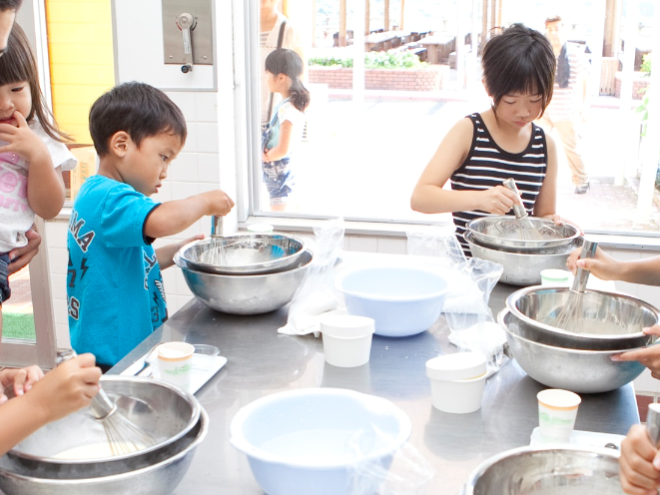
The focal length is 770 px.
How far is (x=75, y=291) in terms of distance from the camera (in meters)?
2.09

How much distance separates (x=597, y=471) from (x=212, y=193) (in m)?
1.26

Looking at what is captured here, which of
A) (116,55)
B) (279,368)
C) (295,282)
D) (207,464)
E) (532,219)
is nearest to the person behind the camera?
(207,464)

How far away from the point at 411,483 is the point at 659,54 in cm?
323

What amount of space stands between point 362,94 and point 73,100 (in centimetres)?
148

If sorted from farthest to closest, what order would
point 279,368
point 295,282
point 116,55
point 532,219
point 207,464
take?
1. point 116,55
2. point 532,219
3. point 295,282
4. point 279,368
5. point 207,464

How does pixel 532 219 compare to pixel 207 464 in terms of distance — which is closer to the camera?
pixel 207 464

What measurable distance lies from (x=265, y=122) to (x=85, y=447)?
9.46 ft

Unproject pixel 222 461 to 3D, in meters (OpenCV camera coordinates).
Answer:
(-0.18, 0.36, 1.27)

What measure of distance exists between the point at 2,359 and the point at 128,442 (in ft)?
10.1

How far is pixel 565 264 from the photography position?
218 cm

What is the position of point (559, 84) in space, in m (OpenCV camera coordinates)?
(1.19, -0.85, 4.08)

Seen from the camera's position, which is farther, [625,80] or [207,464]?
[625,80]

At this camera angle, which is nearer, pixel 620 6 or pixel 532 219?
pixel 532 219

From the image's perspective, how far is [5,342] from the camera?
13.1 feet

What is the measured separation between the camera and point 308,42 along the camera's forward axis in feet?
13.2

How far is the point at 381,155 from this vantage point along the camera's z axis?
442 centimetres

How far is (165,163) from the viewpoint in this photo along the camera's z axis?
84.5 inches

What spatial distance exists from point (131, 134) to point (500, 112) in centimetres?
124

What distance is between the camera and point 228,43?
12.1 feet

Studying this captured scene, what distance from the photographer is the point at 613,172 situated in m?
4.03

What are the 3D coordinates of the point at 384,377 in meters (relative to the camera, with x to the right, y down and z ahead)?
(0.11, 0.27, 1.62)

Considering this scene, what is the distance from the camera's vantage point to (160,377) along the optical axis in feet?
4.89
